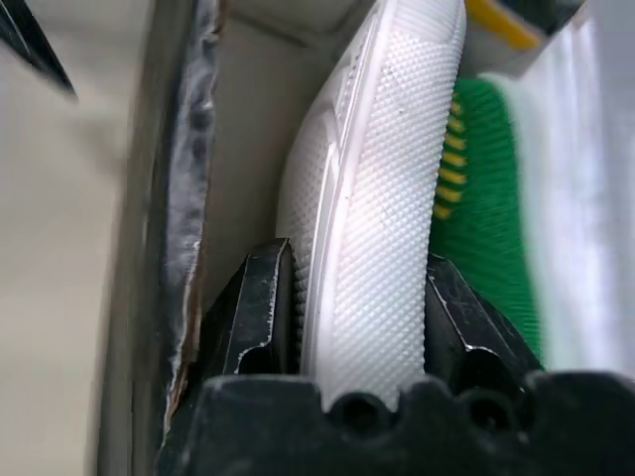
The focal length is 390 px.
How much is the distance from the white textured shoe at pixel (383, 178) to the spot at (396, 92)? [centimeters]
1.8
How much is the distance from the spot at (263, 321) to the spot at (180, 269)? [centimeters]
1.6
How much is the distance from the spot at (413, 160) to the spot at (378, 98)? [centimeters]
1.4
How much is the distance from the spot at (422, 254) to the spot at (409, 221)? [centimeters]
0.6
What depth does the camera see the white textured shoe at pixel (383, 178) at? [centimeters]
7.2
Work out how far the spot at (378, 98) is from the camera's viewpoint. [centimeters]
7.5
